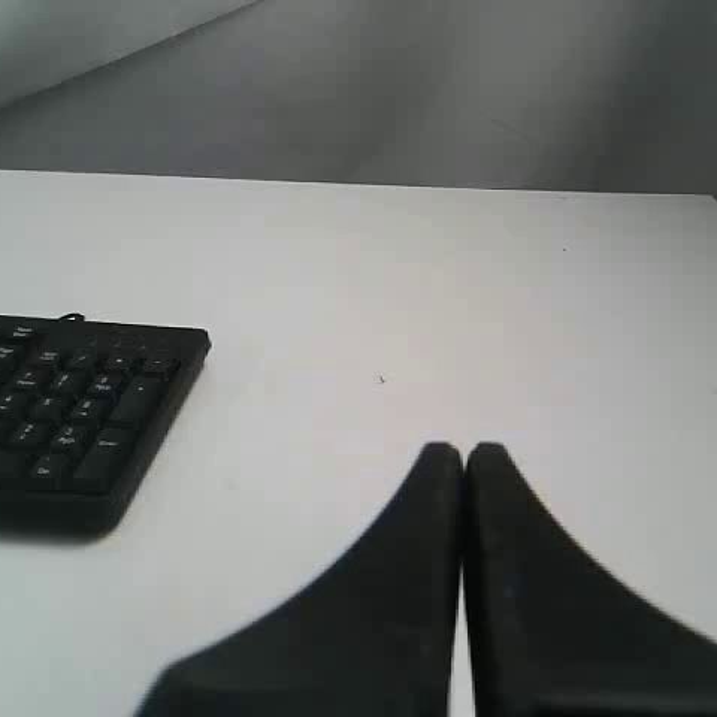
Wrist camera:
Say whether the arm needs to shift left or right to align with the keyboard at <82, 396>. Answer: left
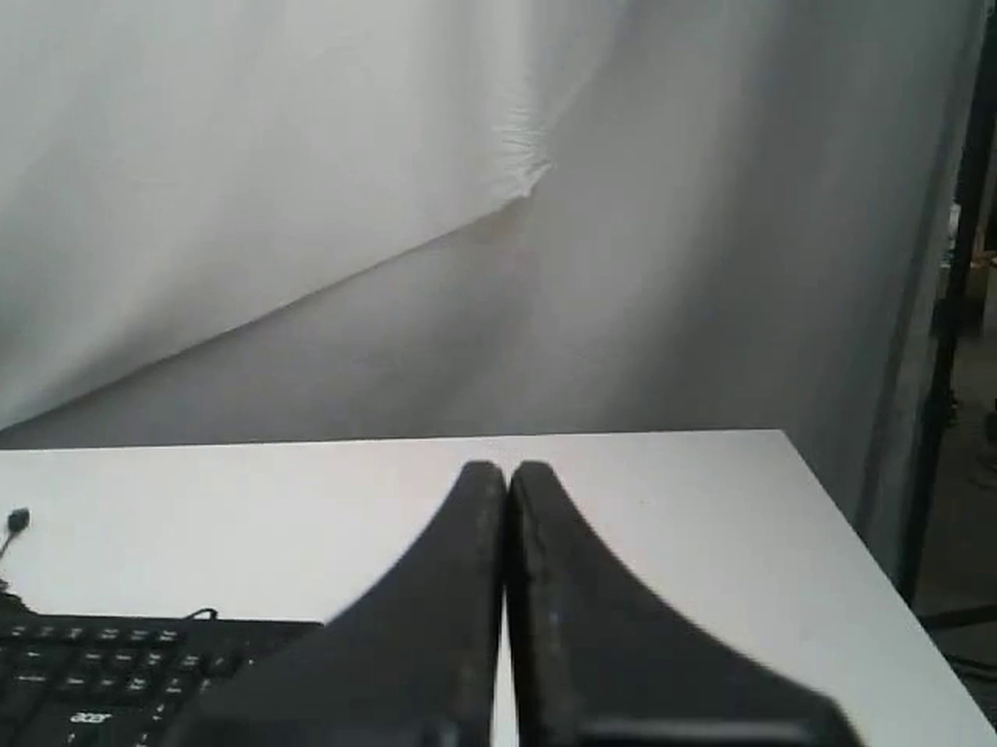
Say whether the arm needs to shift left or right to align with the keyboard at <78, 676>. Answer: left
